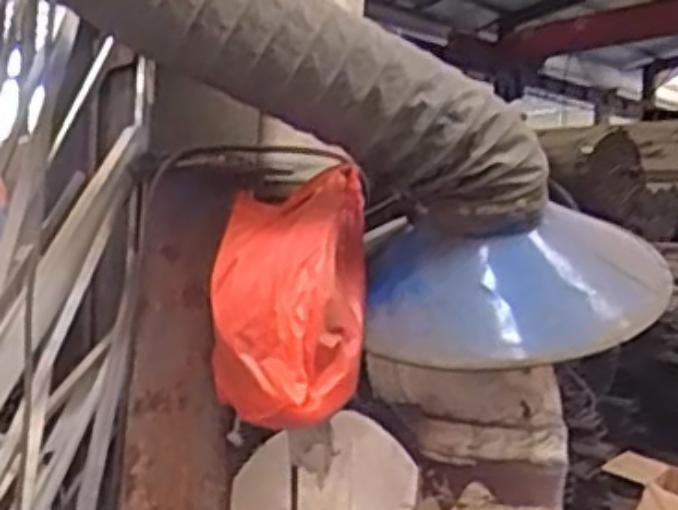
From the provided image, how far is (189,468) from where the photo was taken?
1376 millimetres

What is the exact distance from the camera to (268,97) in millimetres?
1229

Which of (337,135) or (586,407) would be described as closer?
(337,135)

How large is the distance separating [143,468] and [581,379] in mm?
1690

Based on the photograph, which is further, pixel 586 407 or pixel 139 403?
pixel 586 407

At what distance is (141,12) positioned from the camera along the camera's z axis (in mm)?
1187

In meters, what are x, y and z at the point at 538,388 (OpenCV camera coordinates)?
(0.261, 0.175, 1.354)

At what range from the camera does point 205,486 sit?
138.6 centimetres

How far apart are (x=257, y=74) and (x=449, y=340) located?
387mm

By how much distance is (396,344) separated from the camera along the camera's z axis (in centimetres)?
127.6

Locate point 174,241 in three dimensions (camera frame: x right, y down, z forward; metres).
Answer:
(-0.215, -0.018, 1.342)

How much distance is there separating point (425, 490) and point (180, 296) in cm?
41.6

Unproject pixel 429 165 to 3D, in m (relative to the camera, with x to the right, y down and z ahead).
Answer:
(0.108, -0.107, 1.244)

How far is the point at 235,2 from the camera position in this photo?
1.20 metres

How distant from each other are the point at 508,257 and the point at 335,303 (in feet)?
0.87

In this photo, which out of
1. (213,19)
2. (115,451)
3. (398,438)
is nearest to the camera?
(213,19)

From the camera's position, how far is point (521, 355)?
4.226ft

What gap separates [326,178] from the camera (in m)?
1.40

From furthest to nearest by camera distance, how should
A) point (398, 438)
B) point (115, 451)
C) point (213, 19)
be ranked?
point (398, 438) → point (115, 451) → point (213, 19)

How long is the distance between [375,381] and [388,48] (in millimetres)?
465

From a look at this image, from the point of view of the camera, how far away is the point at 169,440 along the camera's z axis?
135.4cm

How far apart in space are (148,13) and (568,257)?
0.61 meters
